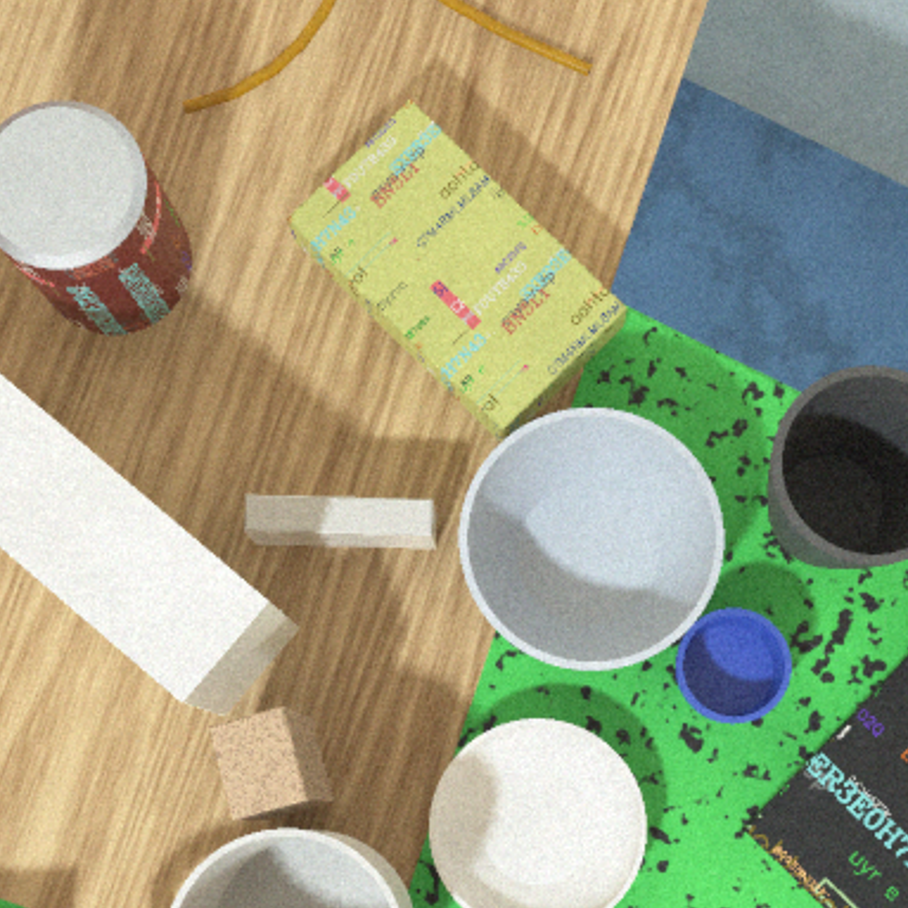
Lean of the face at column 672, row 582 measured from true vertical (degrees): 31 deg
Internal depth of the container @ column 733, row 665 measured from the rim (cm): 2.6 centimeters
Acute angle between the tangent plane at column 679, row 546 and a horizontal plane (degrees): 60 deg
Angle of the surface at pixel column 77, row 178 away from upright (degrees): 90 deg
